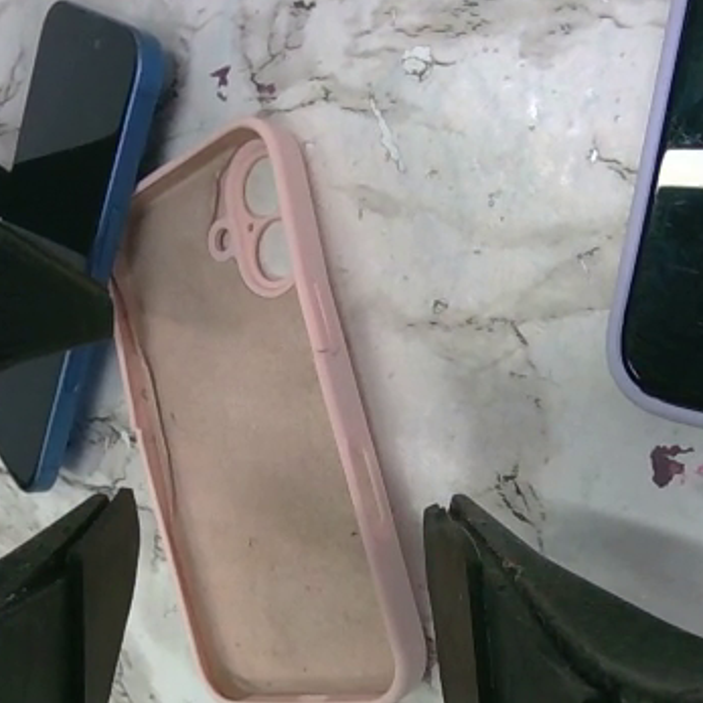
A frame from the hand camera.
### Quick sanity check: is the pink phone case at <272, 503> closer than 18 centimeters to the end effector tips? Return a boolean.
True

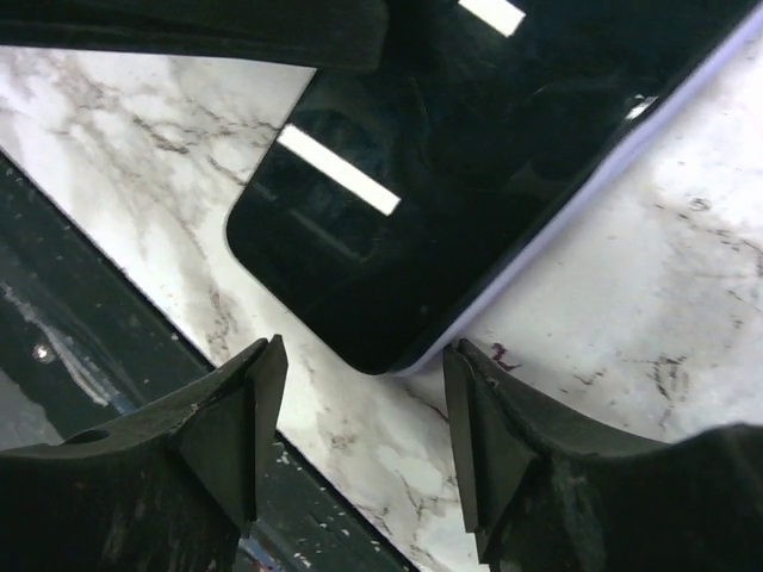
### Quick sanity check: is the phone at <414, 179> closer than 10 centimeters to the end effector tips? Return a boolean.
True

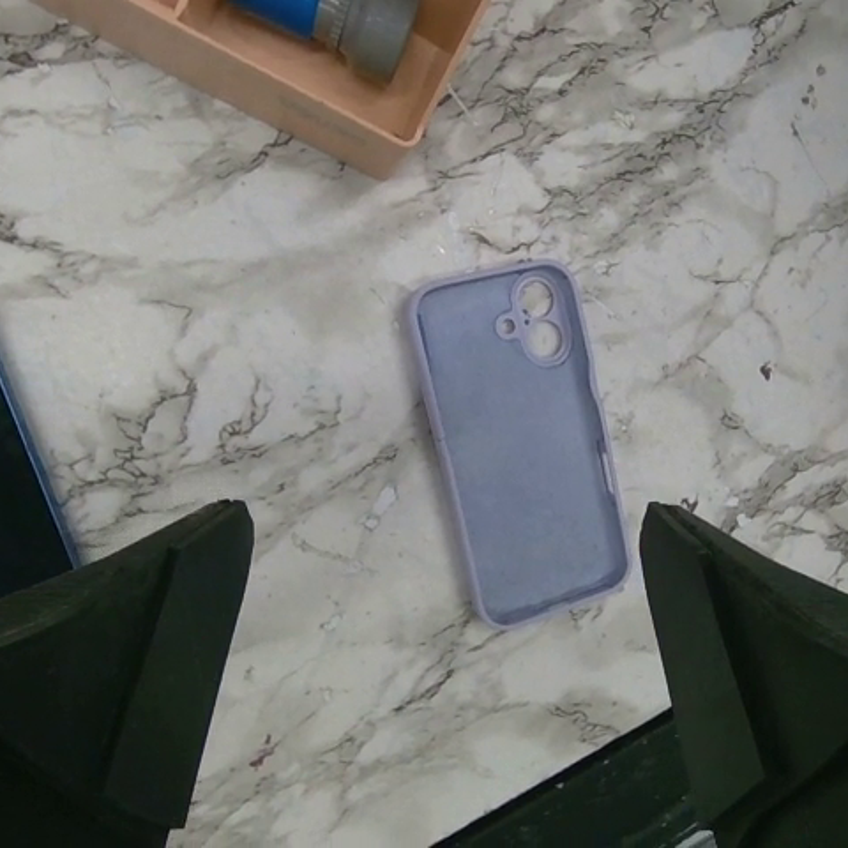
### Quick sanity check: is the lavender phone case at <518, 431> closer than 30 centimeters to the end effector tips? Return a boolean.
True

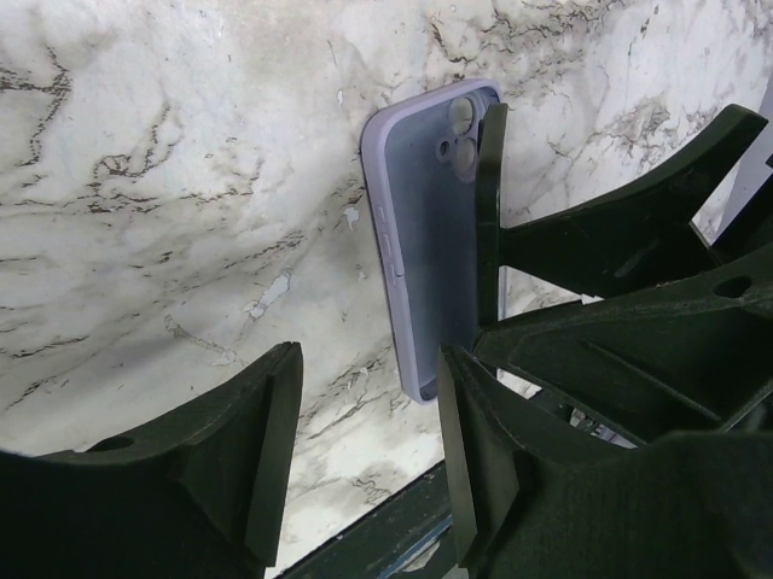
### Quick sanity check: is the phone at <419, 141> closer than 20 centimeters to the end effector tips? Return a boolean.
True

